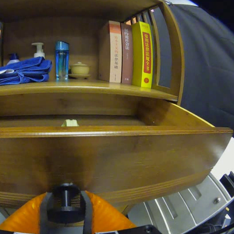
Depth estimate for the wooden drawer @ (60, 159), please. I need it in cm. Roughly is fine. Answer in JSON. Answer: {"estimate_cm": 11}
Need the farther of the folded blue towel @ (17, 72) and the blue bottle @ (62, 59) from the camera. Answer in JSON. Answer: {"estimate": "blue bottle"}
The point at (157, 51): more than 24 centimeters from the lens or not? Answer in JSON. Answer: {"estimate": true}
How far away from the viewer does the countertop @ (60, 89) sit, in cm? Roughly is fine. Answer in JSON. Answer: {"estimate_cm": 25}
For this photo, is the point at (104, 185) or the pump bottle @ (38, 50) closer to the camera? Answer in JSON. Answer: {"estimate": "point at (104, 185)"}
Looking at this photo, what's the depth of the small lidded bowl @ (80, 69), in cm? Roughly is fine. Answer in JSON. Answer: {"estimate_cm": 51}
